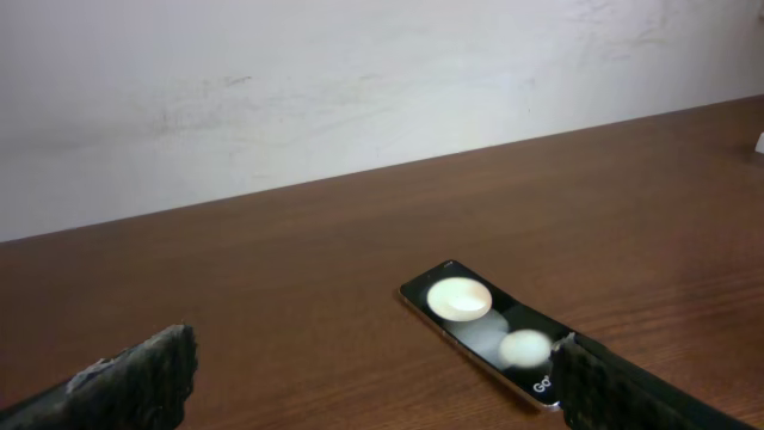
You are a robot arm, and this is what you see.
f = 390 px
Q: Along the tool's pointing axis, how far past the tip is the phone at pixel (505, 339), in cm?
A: About 15.3 cm
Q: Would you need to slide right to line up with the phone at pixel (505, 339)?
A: Yes
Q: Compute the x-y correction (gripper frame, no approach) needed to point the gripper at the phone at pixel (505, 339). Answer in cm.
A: Right by 9.4 cm; down by 14.3 cm
